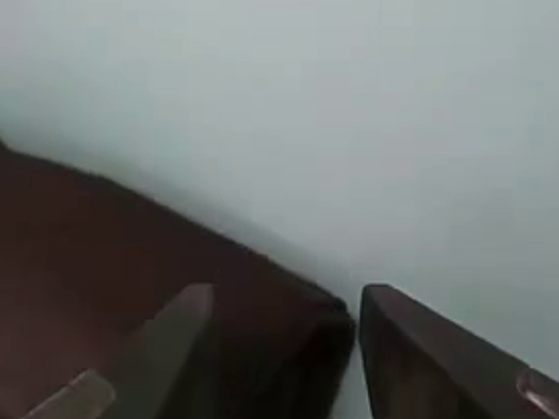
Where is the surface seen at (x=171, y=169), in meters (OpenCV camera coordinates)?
(-0.028, -0.010, 0.165)

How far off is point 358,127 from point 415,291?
0.037 meters

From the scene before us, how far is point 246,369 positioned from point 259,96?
0.062m

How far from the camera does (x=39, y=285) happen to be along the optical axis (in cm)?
17.3

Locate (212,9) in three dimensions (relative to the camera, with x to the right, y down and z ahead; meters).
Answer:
(-0.017, -0.050, 0.163)

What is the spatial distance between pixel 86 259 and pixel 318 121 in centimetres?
7.2

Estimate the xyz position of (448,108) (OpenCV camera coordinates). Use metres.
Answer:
(0.033, -0.020, 0.134)

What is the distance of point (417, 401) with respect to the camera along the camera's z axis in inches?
3.27

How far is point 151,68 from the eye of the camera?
17.1cm

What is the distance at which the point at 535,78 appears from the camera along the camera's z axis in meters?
0.127

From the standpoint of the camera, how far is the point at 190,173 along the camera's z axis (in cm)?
16.2

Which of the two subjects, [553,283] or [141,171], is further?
[141,171]

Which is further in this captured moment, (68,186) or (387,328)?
(68,186)

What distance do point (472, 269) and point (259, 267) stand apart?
0.046 m

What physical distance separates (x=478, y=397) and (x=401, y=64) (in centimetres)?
8.6

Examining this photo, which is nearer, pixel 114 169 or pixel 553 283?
pixel 553 283

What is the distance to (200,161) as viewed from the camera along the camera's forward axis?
16.1cm

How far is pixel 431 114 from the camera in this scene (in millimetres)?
136

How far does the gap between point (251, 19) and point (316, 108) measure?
1.17 inches

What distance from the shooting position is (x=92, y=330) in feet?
0.541

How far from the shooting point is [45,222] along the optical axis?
0.179 m
